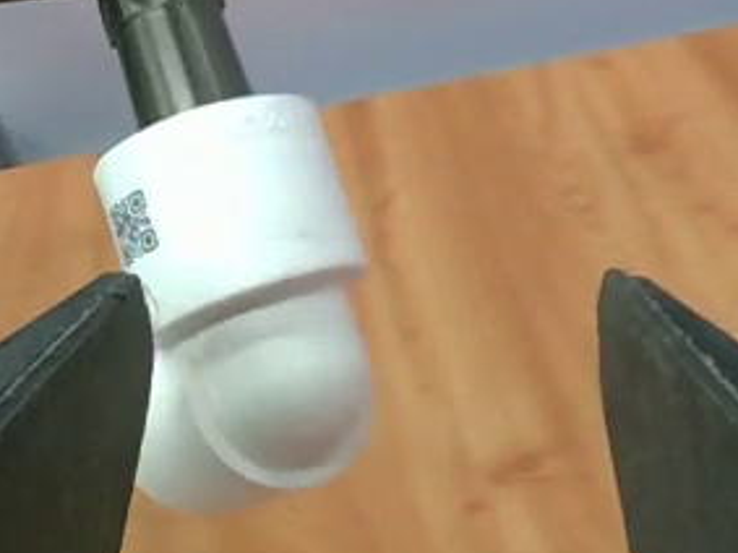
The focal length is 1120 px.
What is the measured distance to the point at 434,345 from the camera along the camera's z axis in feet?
1.987

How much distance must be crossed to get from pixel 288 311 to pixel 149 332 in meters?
0.023

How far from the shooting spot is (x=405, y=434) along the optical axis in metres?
0.565

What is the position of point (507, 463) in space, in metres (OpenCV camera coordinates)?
(0.066, 0.088, 0.546)

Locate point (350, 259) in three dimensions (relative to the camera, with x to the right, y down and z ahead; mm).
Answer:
(-3, -3, 168)

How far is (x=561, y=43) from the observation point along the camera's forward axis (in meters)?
0.831

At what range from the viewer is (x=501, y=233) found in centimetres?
65.8

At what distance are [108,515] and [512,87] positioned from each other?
2.181 feet

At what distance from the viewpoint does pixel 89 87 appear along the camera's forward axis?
2.638ft

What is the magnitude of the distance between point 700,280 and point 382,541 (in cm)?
23.0

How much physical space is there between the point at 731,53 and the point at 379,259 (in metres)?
0.300

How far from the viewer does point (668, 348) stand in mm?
115

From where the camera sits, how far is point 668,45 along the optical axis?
774 millimetres

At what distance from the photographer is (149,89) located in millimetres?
176

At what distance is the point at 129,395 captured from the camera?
138mm

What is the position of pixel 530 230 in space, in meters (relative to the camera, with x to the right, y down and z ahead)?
(0.095, -0.028, 0.658)
